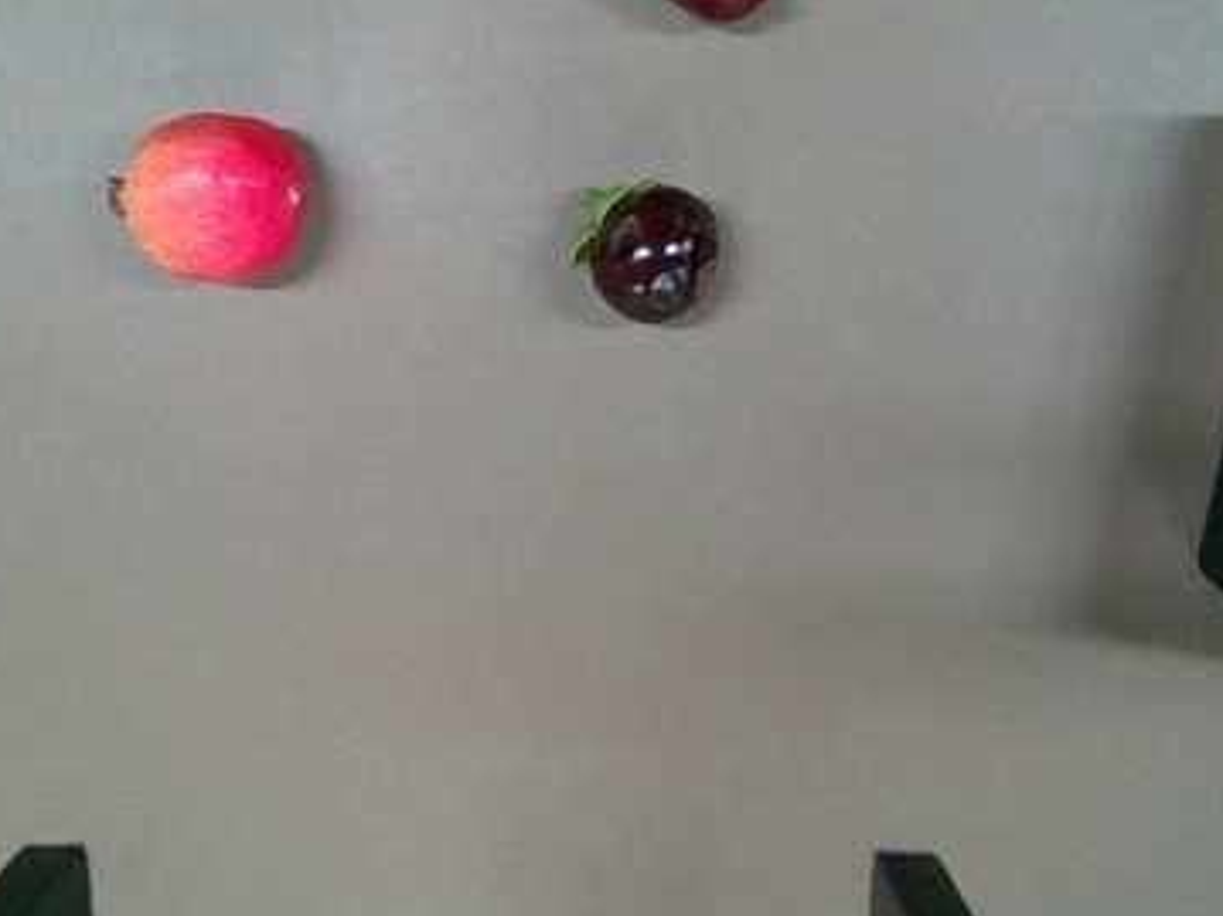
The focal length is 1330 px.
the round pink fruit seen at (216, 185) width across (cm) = 8.4
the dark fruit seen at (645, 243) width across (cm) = 6.4
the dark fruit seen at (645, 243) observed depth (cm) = 57.1
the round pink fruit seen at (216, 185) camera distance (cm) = 56.3
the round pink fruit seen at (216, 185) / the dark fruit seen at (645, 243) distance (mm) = 185
